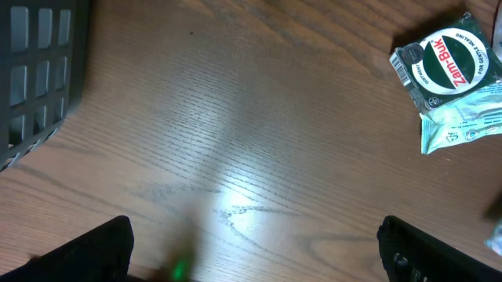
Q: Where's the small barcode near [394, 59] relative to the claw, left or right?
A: Right
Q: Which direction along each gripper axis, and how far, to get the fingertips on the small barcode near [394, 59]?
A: 0.131 metres right, 0.038 metres up, 0.171 metres forward
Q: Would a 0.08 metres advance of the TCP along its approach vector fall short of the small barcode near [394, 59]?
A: Yes
